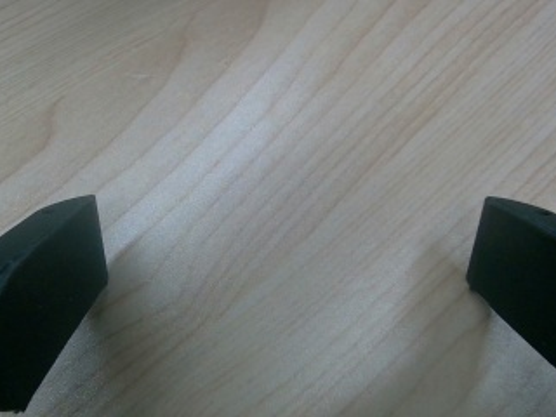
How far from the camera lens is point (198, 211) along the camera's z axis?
0.104m

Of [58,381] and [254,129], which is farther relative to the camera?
[254,129]

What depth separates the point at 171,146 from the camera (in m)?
0.112

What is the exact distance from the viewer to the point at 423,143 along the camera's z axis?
0.117m

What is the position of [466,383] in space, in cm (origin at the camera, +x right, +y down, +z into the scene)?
(4.3, 4.0, 8.9)

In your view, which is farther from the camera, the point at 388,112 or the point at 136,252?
the point at 388,112

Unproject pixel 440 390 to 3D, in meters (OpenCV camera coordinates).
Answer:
(0.037, 0.042, 0.088)

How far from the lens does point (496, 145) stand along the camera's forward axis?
0.119 meters

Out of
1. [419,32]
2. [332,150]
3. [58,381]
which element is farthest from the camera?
[419,32]

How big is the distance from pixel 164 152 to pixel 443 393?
0.316ft

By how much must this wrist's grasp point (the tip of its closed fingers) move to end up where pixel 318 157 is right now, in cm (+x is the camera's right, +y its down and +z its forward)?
(0.9, -1.7, 0.1)

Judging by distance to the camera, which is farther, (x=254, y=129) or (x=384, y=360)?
(x=254, y=129)

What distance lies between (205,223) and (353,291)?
43mm

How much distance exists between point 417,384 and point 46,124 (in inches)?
4.99

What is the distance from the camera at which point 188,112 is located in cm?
11.8

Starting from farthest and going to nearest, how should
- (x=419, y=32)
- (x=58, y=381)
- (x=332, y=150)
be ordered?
(x=419, y=32) → (x=332, y=150) → (x=58, y=381)

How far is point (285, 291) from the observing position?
0.096m

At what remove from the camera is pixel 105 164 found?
0.355 ft

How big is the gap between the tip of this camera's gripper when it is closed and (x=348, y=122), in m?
0.035

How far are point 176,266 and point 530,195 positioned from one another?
10.2cm

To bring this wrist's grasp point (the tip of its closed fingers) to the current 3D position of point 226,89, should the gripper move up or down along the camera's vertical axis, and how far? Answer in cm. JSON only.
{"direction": "up", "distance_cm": 4.1}

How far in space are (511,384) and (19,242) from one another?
0.107m

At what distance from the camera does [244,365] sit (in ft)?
0.288

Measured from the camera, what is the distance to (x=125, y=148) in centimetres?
11.1

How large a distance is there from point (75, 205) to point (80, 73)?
0.071 metres

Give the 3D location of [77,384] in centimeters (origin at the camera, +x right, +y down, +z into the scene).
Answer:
(-4.6, 4.1, 8.4)

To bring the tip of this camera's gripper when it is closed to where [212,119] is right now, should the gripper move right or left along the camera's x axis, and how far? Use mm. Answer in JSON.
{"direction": "left", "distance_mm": 24}
